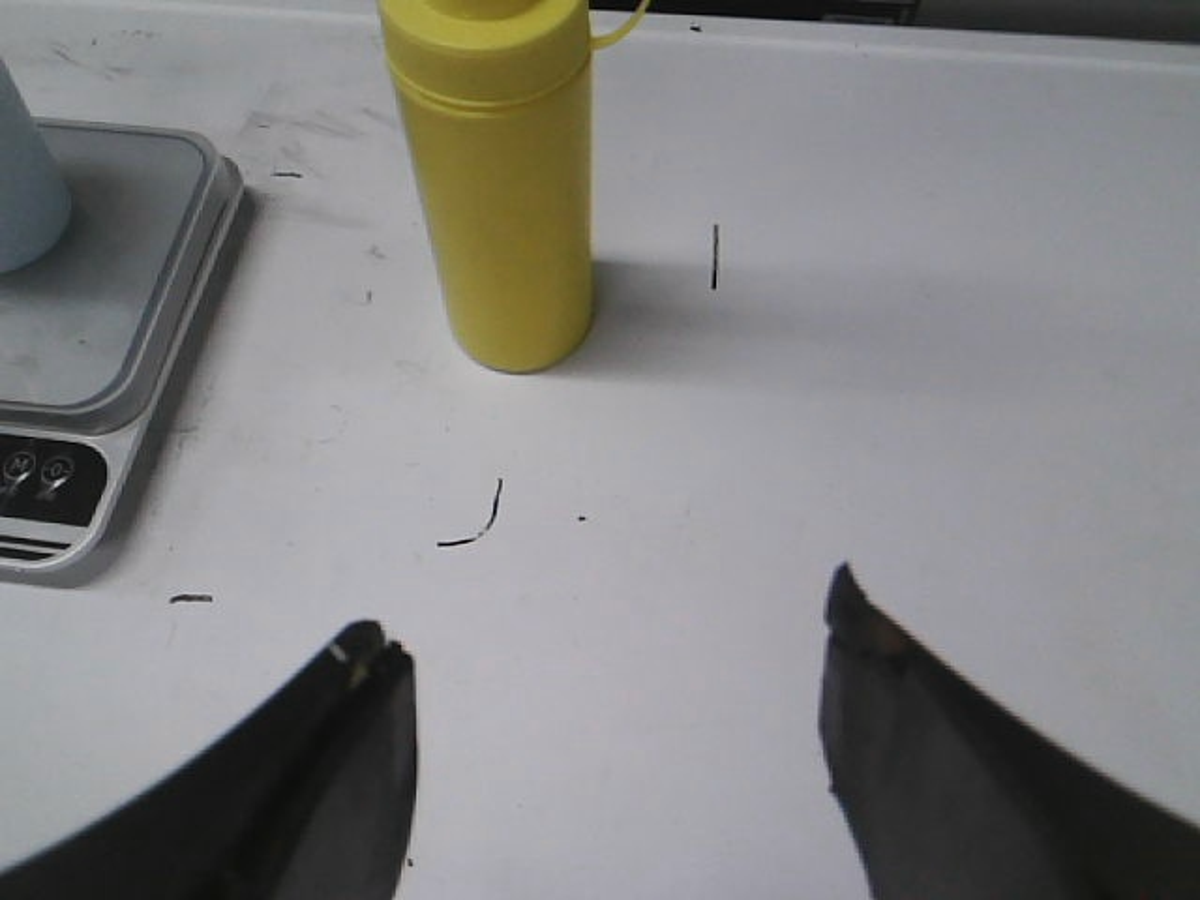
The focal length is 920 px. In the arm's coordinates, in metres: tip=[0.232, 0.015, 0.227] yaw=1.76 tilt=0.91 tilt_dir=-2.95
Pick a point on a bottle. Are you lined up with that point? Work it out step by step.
Bottle: pixel (490, 74)
Spot straight below the gripper: (619, 873)
Offset right in the image ≈ -0.032 m
Offset up in the image ≈ 0.184 m
Image right, in the arm's axes = (cos(yaw), sin(yaw)) = (cos(1.76), sin(1.76)) = (-0.188, 0.982)
Image up, in the arm's axes = (-sin(yaw), cos(yaw)) = (-0.982, -0.188)
Move = offset right * image right + offset up * image up = -0.032 * (-0.188, 0.982) + 0.184 * (-0.982, -0.188) = (-0.175, -0.066) m
Target = tip + move = (0.232, 0.015) + (-0.175, -0.066) = (0.057, -0.051) m
Distance to move = sqrt((-0.175)^2 + (-0.066)^2) = 0.187 m
Lined up (within 0.02 m)? 0.187 >= 0.02, so no
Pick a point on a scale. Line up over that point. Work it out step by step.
Scale: pixel (98, 317)
Spot straight below the gripper: (619, 873)
Offset right in the image ≈ -0.197 m
Offset up in the image ≈ 0.193 m
Image right, in the arm's axes = (cos(yaw), sin(yaw)) = (cos(1.76), sin(1.76)) = (-0.188, 0.982)
Image up, in the arm's axes = (-sin(yaw), cos(yaw)) = (-0.982, -0.188)
Move = offset right * image right + offset up * image up = -0.197 * (-0.188, 0.982) + 0.193 * (-0.982, -0.188) = (-0.152, -0.230) m
Target = tip + move = (0.232, 0.015) + (-0.152, -0.230) = (0.080, -0.215) m
Distance to move = sqrt((-0.152)^2 + (-0.230)^2) = 0.276 m
Lined up to begin with (within 0.02 m)? 0.276 >= 0.02, so no
